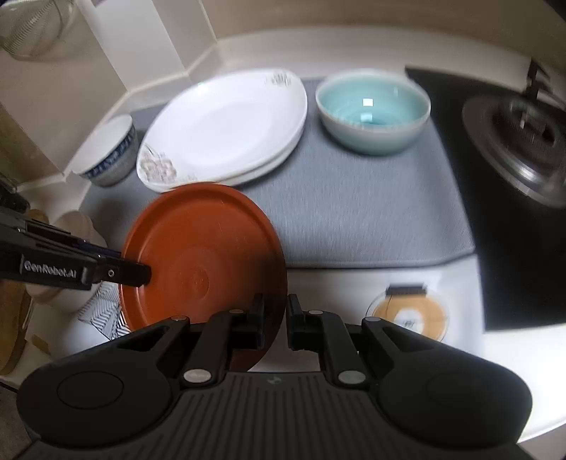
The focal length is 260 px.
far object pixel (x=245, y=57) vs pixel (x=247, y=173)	pixel (x=245, y=57)
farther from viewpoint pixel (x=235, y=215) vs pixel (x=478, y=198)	pixel (x=478, y=198)
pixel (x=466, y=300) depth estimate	158 mm
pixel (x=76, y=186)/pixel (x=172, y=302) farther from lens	pixel (x=76, y=186)
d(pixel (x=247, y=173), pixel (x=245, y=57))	382 mm
